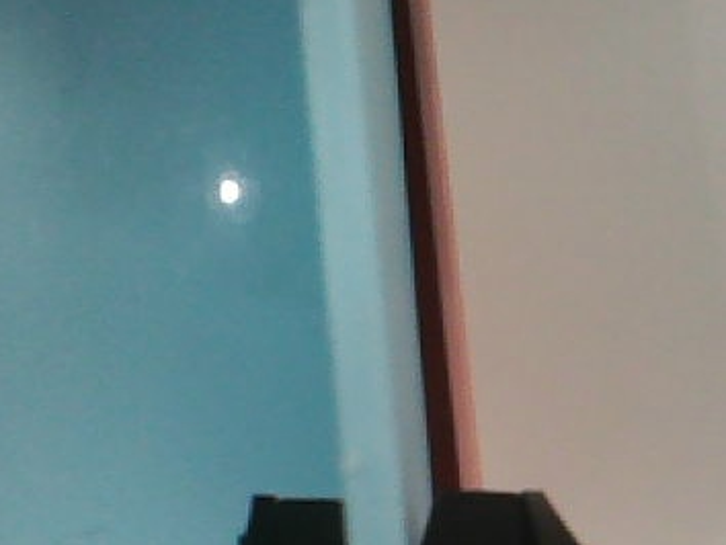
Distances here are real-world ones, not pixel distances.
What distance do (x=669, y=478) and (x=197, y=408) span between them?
11.9cm

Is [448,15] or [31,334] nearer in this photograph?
[31,334]

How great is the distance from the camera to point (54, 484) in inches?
7.85

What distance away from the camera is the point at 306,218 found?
20.4cm

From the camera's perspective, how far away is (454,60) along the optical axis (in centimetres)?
25.7

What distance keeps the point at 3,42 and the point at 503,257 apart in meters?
0.12

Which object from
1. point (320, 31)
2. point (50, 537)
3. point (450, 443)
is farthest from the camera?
point (450, 443)

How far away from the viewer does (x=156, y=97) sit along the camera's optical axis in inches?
8.11

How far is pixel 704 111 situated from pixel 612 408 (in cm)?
7.7

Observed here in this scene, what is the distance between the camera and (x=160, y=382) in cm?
20.2

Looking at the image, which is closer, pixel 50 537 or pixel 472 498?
pixel 472 498

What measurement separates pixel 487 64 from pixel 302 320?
91 mm

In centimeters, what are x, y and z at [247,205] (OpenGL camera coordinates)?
(-2.3, 1.3, -20.6)

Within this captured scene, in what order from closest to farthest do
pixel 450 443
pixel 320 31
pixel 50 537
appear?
pixel 320 31, pixel 50 537, pixel 450 443

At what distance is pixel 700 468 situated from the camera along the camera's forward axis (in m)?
0.24

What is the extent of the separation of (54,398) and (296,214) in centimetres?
5.9

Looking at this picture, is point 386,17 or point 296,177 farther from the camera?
point 296,177

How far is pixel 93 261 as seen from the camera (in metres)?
0.20

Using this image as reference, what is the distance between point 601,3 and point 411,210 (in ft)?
0.23

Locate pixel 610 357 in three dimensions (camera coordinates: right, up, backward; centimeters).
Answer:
(6.1, -2.1, -24.9)

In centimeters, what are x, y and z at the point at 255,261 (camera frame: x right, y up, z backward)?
(-2.2, 0.2, -20.6)

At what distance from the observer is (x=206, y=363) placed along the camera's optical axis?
20.4 centimetres

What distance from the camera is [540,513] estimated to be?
0.10 metres
